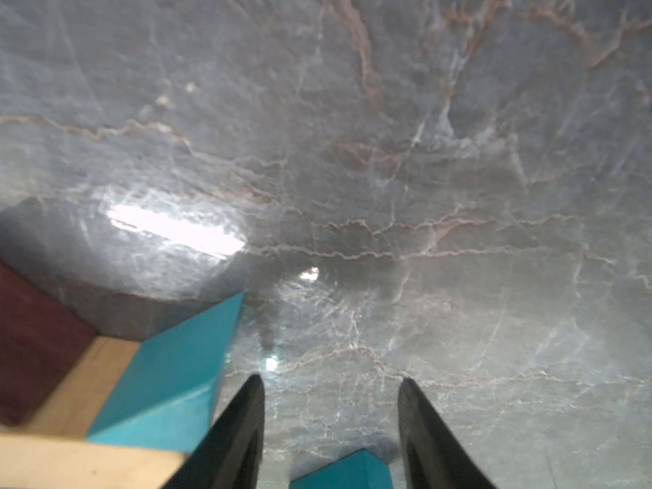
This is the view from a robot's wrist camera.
**Is the gripper currently to the right of the teal triangle located at (x=155, y=413), so that it must move left? (Y/N)**
Y

**Tell me the distance between the camera and the teal triangle located at (x=155, y=413). In cm, please. Roughly is fine. Write numbers in words.**
Seven centimetres

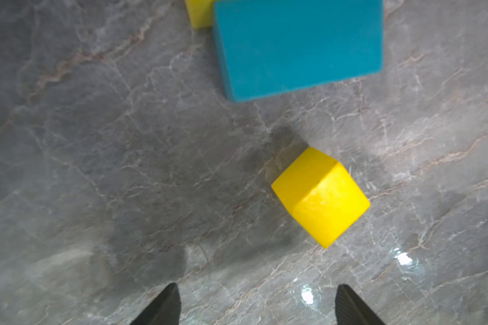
**Is the gripper currently to the right of the cube located at (x=319, y=194), so that it must move left? (Y/N)**
N

**Tell me the distance between the camera and the cube located at (x=319, y=194). In cm, please. Roughly is fine. Write numbers in words.**
Eight centimetres

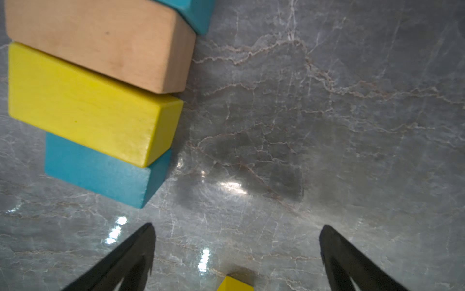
**Is the gripper currently to the right of the yellow cube located at (x=92, y=109), so that it must move left? (Y/N)**
Y

**Tell me the distance between the camera and the yellow cube located at (x=92, y=109). In cm, please. Roughly is fine. Write numbers in words.**
Seven centimetres

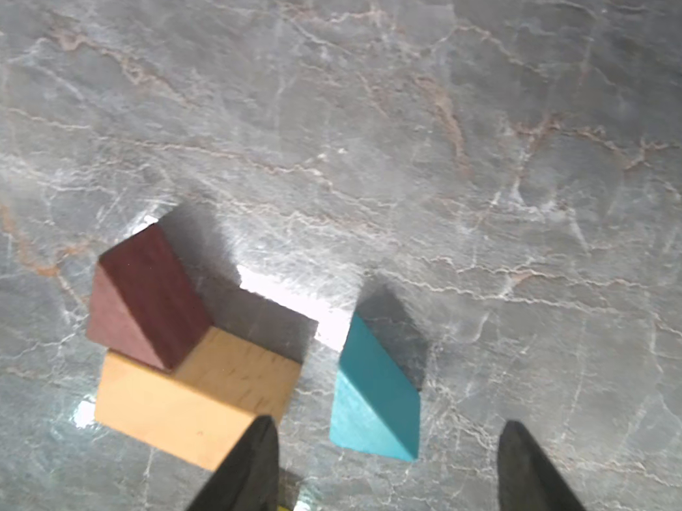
**Is the gripper currently to the right of the yellow cube located at (x=188, y=412), so that it must move left? (Y/N)**
Y

**Tell me the distance between the camera and the teal triangle located at (x=375, y=414). In cm, please. Roughly is fine. Write numbers in words.**
Fourteen centimetres

